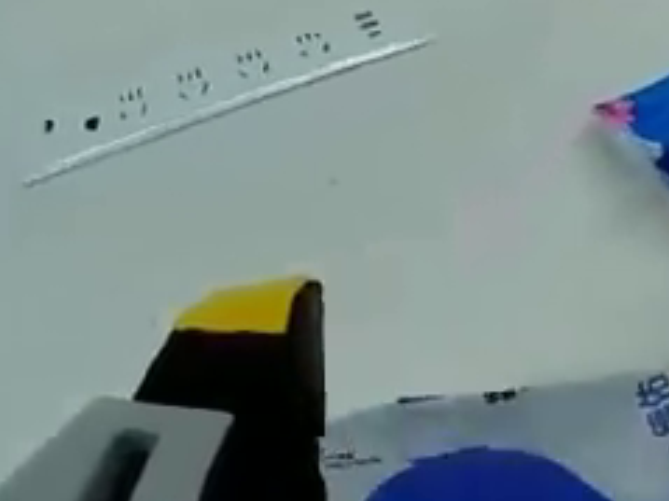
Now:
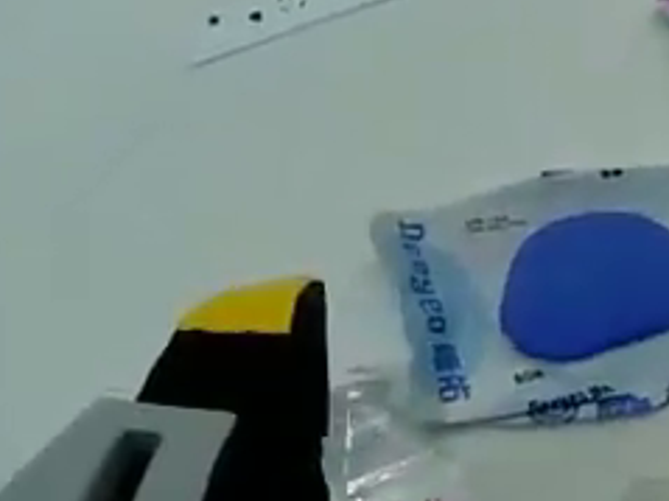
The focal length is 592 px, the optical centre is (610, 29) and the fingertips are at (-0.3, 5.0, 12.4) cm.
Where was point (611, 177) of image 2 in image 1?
[499, 402]
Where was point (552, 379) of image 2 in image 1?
out of view
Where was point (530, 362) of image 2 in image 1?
out of view
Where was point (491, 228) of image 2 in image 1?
[333, 465]
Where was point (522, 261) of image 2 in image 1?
out of view
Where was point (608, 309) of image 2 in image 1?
out of view
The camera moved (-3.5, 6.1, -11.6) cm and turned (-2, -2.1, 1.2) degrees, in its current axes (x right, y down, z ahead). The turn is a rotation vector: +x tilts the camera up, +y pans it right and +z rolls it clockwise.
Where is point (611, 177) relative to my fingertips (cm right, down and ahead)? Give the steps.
Match in image 1: (499, 402)
Lens distortion: too large to triangulate
Depth by eye ~ 32.5 cm
Right of the camera ~ 0.1 cm
Down from the camera ~ 8.3 cm
From the fingertips = (right, down, depth) - fingertips = (0.1, 8.3, 32.5) - (-0.3, 5.0, 12.4) = (0.4, 3.3, 20.1) cm
Between the fingers? no
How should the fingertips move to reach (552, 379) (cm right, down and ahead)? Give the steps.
Match in image 1: out of view, so can't triangulate
Depth by eye ~ 23.3 cm
Right of the camera ~ -2.6 cm
Down from the camera ~ 15.8 cm
From the fingertips = (right, down, depth) - fingertips = (-2.6, 15.8, 23.3) - (-0.3, 5.0, 12.4) = (-2.3, 10.8, 10.9) cm
Between the fingers? no
